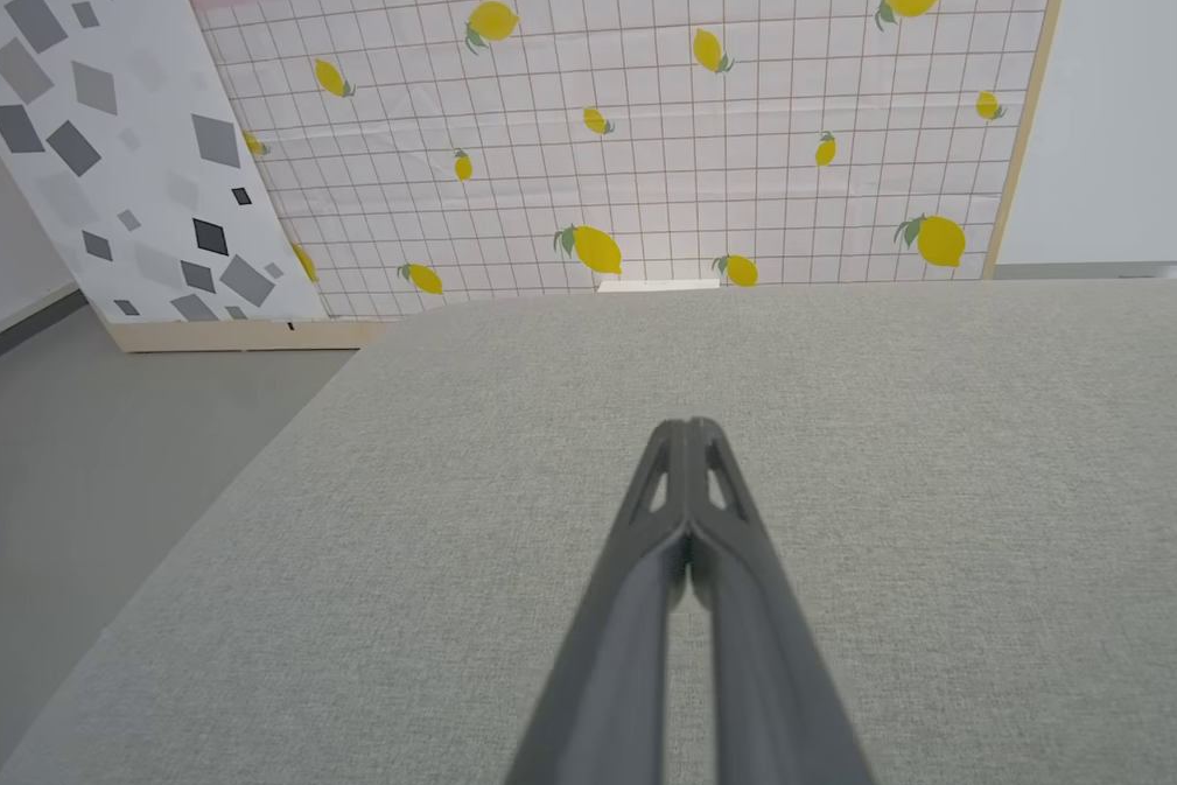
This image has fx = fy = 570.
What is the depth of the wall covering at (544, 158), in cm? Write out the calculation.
True size ≈ 122.7 cm
Edges: (257, 158), (1009, 158)
Apparent size = 1009 - 257 = 752 px
Distance from the camera = focal length · true size / apparent size = 570 · 122.7 / 752 = 93.0 cm
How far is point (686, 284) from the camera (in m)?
1.019
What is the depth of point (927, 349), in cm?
38.6
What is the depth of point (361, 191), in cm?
96.5
